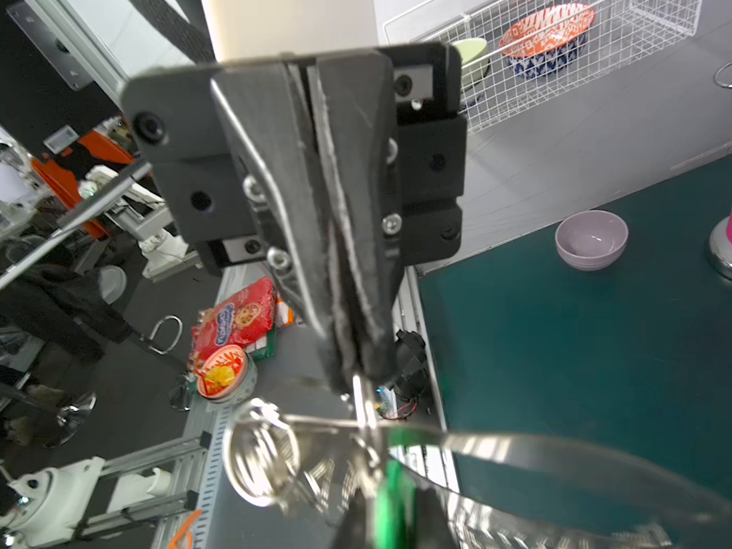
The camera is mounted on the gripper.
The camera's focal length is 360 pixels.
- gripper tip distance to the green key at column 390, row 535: 1.6 cm
